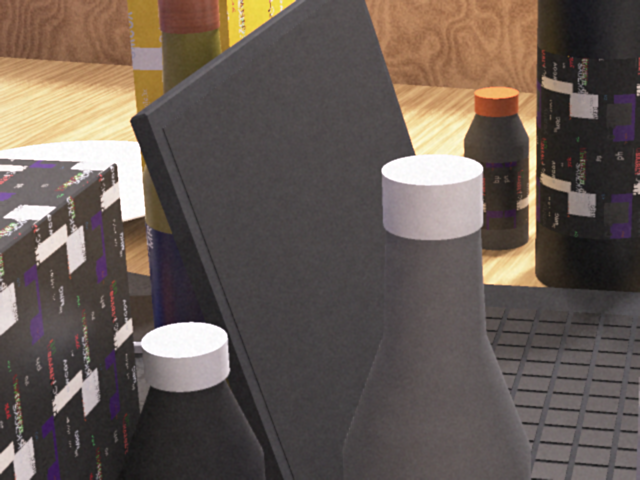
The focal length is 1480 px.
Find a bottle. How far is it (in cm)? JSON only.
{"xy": [501, 166], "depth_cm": 101.2}
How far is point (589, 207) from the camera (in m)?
0.925
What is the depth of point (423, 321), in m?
0.443
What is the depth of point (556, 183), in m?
0.935
